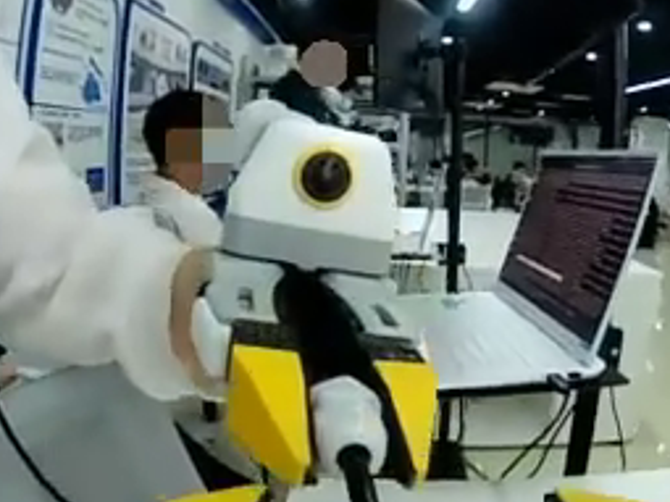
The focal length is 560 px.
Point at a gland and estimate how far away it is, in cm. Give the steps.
Pixel: (350, 424)
Opposite edges: (314, 426), (382, 423)
Apparent span = √((382 − 314)² + (426 − 423)²) = 68 px
Real span ≈ 1.8 cm
Depth = focal length × real span / apparent span = 560 × 1.8 / 68 = 14.8 cm
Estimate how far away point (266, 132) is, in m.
0.235
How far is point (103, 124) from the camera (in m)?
2.284
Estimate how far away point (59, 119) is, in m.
1.910
